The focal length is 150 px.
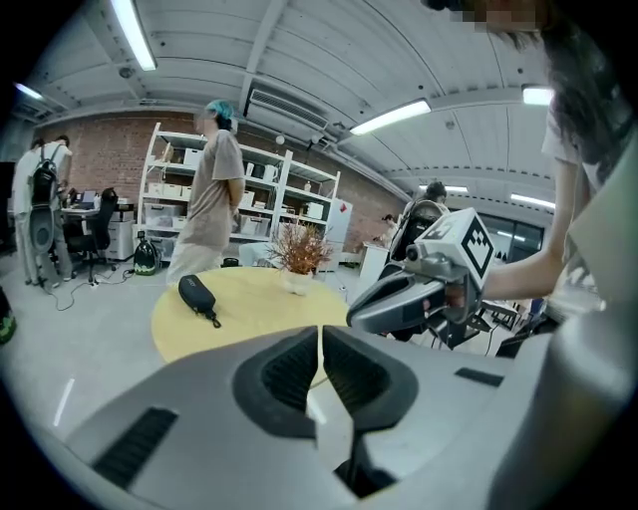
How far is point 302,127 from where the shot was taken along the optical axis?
2.07m

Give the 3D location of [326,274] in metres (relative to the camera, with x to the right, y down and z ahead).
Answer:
(0.138, 0.448, 3.005)

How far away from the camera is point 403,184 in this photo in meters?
4.15

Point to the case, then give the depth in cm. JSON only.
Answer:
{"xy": [198, 294], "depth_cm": 29.8}

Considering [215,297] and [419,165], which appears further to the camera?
[419,165]

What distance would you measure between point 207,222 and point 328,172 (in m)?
3.05

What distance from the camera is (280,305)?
0.43m

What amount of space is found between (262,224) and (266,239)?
24.1 cm

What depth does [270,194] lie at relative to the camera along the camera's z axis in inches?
100.44

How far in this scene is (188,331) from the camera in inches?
9.38

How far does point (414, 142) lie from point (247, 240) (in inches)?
142.62

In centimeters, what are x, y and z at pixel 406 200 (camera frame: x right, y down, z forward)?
(300.1, -179.5, 464.5)

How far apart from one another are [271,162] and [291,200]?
79.4 centimetres

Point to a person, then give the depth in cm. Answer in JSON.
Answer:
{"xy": [209, 198], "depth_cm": 65.4}

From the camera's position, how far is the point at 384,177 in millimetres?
3475

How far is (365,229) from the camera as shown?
4.18 m

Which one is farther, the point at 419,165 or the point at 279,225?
the point at 419,165

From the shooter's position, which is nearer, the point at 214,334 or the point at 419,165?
the point at 214,334

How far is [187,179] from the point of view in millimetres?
1805
